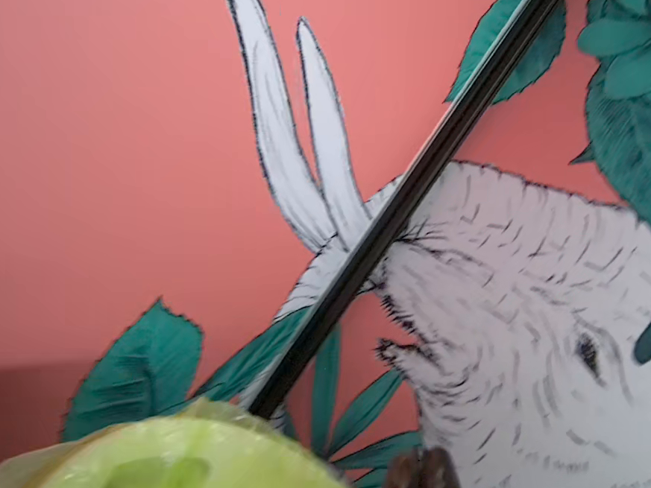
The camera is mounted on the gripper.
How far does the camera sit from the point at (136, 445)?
About 33.5 centimeters

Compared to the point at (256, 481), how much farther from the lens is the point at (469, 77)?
About 30.6 centimeters

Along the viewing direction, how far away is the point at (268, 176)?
About 54.4 centimeters

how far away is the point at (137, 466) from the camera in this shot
About 34.7 centimeters

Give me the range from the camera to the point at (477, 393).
About 67.4 centimeters

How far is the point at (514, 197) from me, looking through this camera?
About 68.0 centimeters

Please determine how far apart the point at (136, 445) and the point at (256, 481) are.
About 9.9 centimeters

